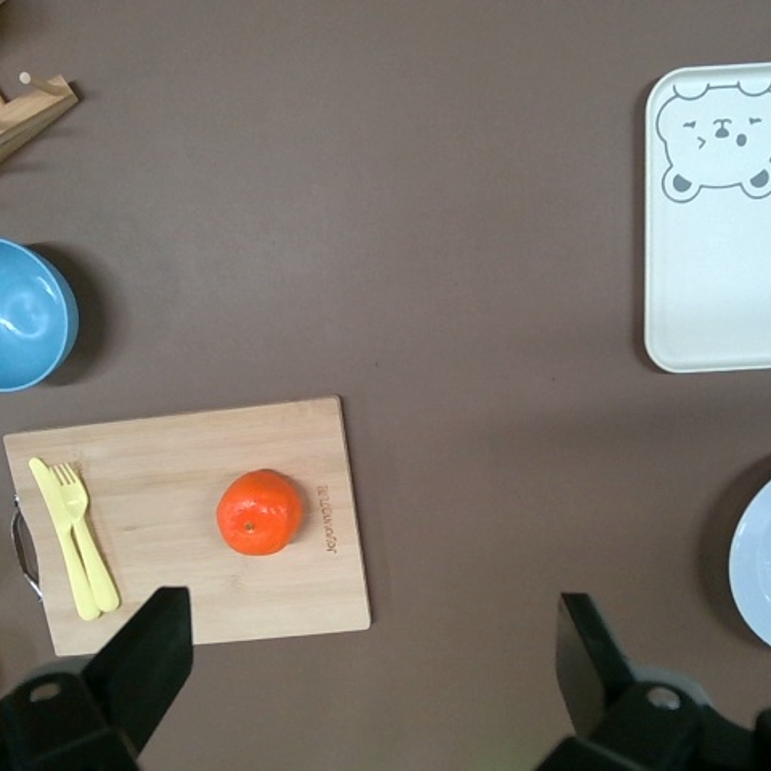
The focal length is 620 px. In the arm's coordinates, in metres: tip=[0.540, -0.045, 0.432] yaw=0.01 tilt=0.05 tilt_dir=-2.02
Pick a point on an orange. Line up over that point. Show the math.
Orange: pixel (261, 505)
Where the gripper would land: (414, 396)
Error right in the picture ≈ -0.136 m
Error up in the picture ≈ -0.086 m
Picture right, in the arm's axes = (cos(yaw), sin(yaw)) = (cos(0.01), sin(0.01)) = (1.000, 0.010)
Picture up, in the arm's axes = (-sin(yaw), cos(yaw)) = (-0.010, 1.000)
Move = error right × picture right + error up × picture up = -0.136 × (1.000, 0.010) + (-0.086) × (-0.010, 1.000) = (-0.135, -0.087) m
Goal = tip + move = (0.540, -0.045) + (-0.135, -0.087) = (0.405, -0.132) m
Distance to move = √((-0.135)² + (-0.087)²) = 0.161 m
Lined up before moving (within 0.02 m)? 0.161 ≥ 0.02, so no
